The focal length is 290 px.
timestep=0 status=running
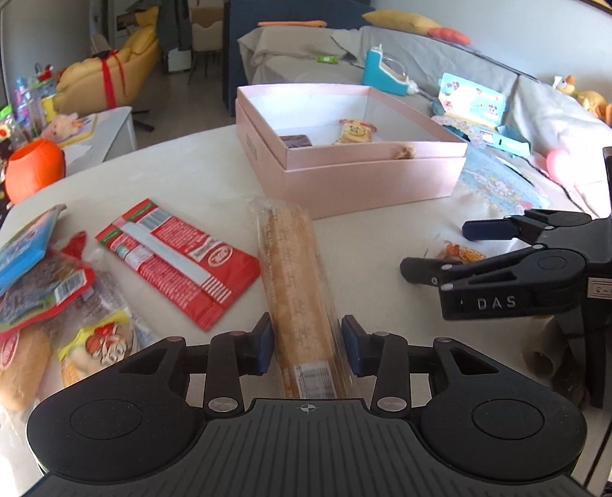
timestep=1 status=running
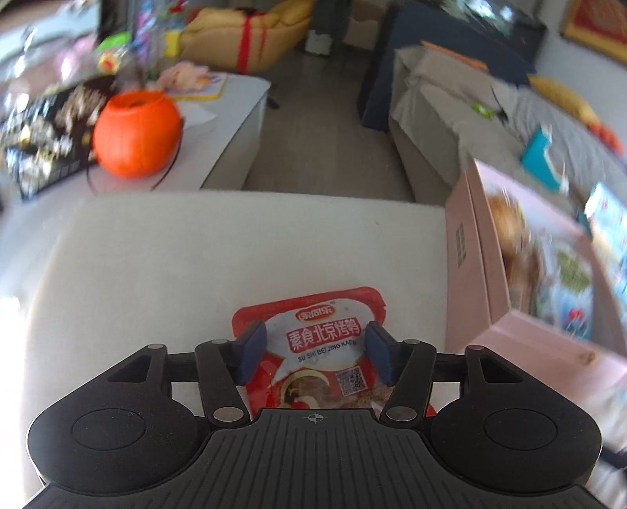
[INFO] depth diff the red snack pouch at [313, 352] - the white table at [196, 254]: -6.4 centimetres
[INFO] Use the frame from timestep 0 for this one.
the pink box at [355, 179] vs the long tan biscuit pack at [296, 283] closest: the long tan biscuit pack
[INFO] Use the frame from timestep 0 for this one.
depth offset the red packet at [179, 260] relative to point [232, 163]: -11.1 centimetres
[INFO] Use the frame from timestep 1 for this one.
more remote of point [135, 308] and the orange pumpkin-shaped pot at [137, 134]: the orange pumpkin-shaped pot at [137, 134]
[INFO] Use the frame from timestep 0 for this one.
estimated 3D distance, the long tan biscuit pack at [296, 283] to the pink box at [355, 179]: 11.5 centimetres
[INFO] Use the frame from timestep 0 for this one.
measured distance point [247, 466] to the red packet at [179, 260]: 16.2 centimetres
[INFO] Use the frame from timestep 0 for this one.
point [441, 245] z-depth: 22.9 centimetres
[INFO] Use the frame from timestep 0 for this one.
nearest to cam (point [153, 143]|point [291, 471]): point [291, 471]
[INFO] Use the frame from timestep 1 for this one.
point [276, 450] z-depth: 4.9 centimetres
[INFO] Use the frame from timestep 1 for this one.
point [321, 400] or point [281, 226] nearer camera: point [321, 400]
